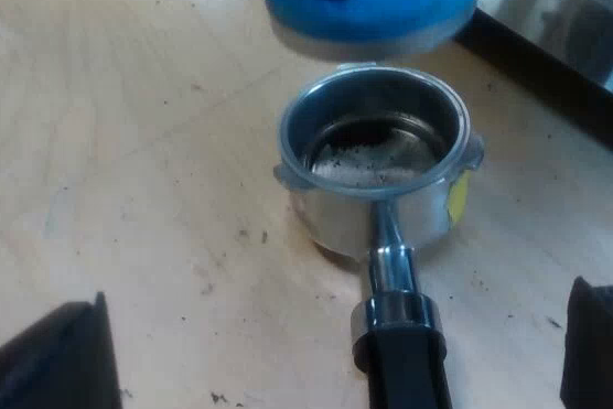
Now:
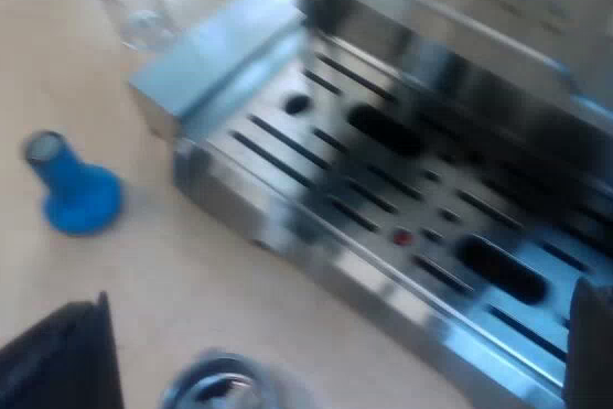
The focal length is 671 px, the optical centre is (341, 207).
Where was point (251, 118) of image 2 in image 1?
out of view
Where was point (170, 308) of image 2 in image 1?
[268, 40]
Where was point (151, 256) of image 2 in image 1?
out of view
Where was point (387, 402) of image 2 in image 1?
[595, 195]
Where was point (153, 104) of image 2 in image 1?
out of view
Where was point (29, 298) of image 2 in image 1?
out of view
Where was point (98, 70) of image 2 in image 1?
out of view
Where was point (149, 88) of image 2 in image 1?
out of view
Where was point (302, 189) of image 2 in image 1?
out of view
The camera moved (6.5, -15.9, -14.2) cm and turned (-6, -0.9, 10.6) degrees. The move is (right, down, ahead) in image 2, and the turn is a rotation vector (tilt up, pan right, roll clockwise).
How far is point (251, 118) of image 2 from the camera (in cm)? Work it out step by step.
In image 1: out of view, so can't triangulate
Estimated depth ≈ 43.0 cm
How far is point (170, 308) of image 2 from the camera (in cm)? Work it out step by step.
In image 1: (268, 40)
Lens distortion: small
With the camera's turn undone = (268, 40) rotated by (6, 0.9, -10.6) degrees = (240, -20)
Shift in y = -20 - 308 = -328 px
Pixels from centre = -20 - 207 = -227 px
Depth = (focal length * move down - pixels from centre * move ahead) / shift = (671 * (-15.9) - (-227) * (-14.2)) / (-328) = (-10668.9 - 3223.4) / (-328) = -13892.3 / (-328) = 42.4 cm
